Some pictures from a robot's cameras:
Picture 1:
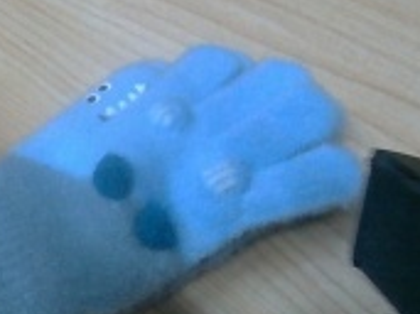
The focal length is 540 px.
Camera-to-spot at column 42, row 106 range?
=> The range from the camera to the spot at column 42, row 106 is 20.3 centimeters.
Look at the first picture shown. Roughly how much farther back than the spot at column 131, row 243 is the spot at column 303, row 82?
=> Depth-wise, the spot at column 303, row 82 exceeds the spot at column 131, row 243 by 3.3 centimeters.
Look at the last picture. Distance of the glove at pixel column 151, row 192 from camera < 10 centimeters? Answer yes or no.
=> No
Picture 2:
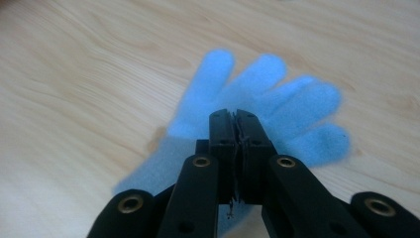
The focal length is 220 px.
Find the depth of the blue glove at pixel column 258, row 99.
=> The blue glove at pixel column 258, row 99 sits 19.4 centimeters from the camera.
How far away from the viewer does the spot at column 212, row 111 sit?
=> In camera coordinates, the spot at column 212, row 111 has a depth of 18.9 centimeters.
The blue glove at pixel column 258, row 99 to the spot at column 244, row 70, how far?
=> A straight line from the blue glove at pixel column 258, row 99 to the spot at column 244, row 70 would be 3.4 centimeters long.
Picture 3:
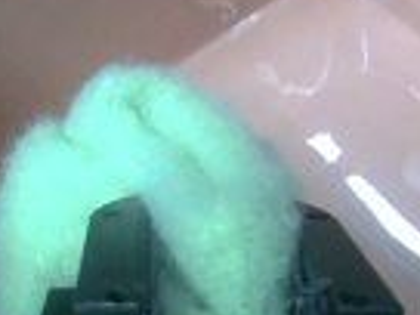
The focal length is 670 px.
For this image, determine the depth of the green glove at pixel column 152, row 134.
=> From the viewpoint of this photo, the green glove at pixel column 152, row 134 is 9.3 centimeters away.
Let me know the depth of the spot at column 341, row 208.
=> Looking through the camera, the spot at column 341, row 208 is about 20.5 centimeters away.
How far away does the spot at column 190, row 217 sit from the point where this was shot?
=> The estimated depth of the spot at column 190, row 217 from the camera is 9.1 centimeters.
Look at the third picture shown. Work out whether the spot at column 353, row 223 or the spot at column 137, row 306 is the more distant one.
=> Of the spot at column 353, row 223 and the spot at column 137, row 306, the one farther from the camera is the spot at column 353, row 223.
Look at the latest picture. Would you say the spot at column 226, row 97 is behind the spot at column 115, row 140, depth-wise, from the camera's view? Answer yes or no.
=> Yes
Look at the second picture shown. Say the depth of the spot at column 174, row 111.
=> The distance between the lens and the spot at column 174, row 111 is 18.9 centimeters.
